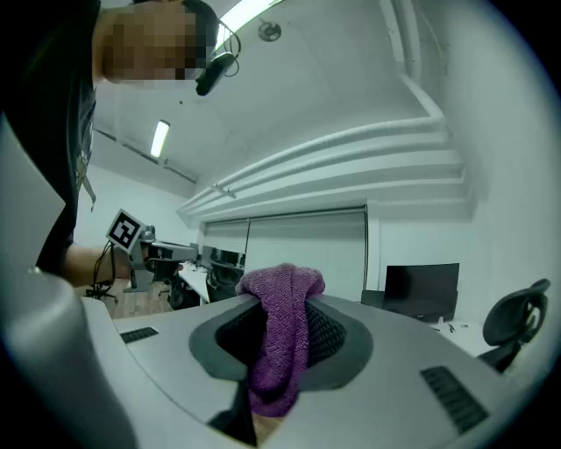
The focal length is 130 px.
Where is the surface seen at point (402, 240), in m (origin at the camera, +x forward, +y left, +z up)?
(0.875, -0.975, -0.139)

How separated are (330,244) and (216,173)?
9.163 ft

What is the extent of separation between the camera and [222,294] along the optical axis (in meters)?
0.77

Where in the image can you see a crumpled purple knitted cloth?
(279, 327)

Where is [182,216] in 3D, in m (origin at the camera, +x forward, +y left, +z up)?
(3.040, 2.721, 0.206)

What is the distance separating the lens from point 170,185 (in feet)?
9.16

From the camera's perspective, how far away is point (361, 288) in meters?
1.11

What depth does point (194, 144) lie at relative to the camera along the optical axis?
2216mm

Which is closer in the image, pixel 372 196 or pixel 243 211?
pixel 372 196

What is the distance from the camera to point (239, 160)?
2310 mm

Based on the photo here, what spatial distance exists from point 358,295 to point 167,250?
4.812 ft

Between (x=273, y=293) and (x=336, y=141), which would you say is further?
(x=336, y=141)

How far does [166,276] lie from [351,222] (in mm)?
1482

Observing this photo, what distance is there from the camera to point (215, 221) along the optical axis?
280.6 centimetres

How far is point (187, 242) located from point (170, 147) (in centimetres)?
238.1

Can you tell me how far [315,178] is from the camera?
1334 mm

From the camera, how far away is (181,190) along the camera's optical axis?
3.06m

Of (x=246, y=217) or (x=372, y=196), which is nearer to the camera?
(x=372, y=196)
